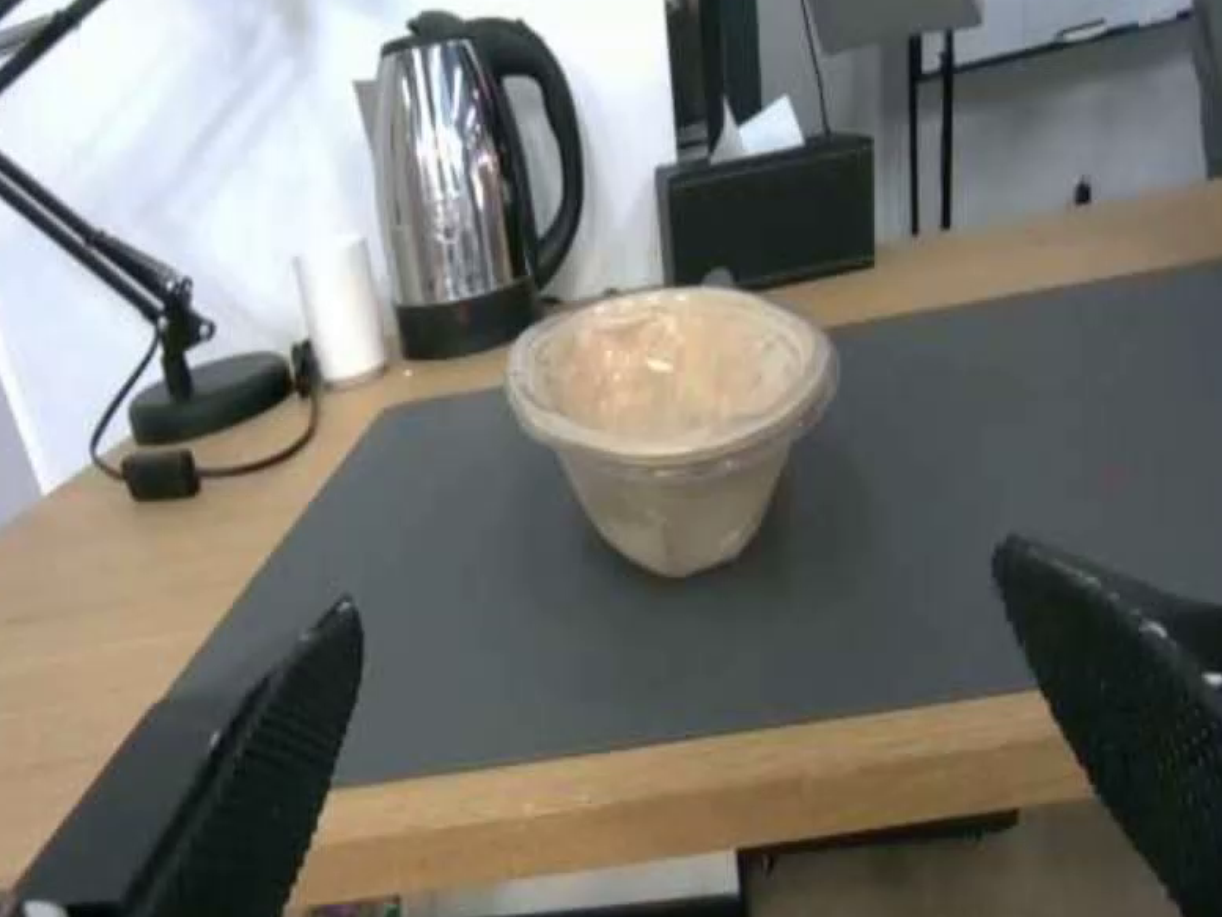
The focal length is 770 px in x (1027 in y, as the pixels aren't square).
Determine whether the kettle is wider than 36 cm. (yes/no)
no

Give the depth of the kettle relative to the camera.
about 71.6 cm

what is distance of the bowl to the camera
about 41.8 cm

